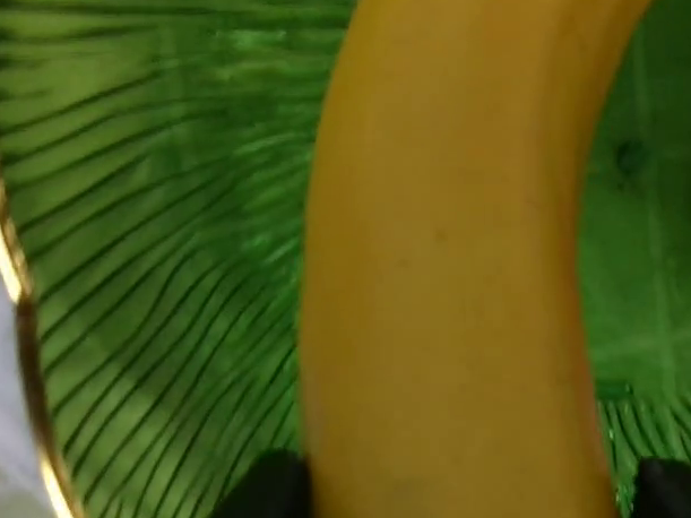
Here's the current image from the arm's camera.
Question: What's the range from the camera to the banana at x=458, y=311?
[1] 4.3 cm
[2] 6.4 cm
[3] 9.3 cm
[4] 13.6 cm
Answer: 3

Question: In this picture, how far from the camera is the point at x=307, y=165?
[1] 40.1 cm
[2] 19.4 cm
[3] 82.9 cm
[4] 9.4 cm
Answer: 2

Question: Please verify whether the lens is less than 28 cm from the plate at x=154, y=197.
[1] No
[2] Yes
Answer: 2

Question: How far back from the lens is the point at x=112, y=141?
[1] 4.1 cm
[2] 16.7 cm
[3] 2.0 cm
[4] 8.3 cm
Answer: 2

Question: Of the two, the point at x=195, y=328 and the point at x=425, y=378, which one is farther back?
[1] the point at x=425, y=378
[2] the point at x=195, y=328
Answer: 2

Question: Say the depth of the point at x=267, y=34.
[1] 18.8 cm
[2] 11.9 cm
[3] 29.7 cm
[4] 46.8 cm
Answer: 1

Question: How far back from the lens is the point at x=42, y=446?
[1] 31.5 cm
[2] 66.5 cm
[3] 7.1 cm
[4] 14.9 cm
Answer: 4

Question: Distance from the banana at x=458, y=311 to the point at x=267, y=34?
[1] 20.3 cm
[2] 10.8 cm
Answer: 2

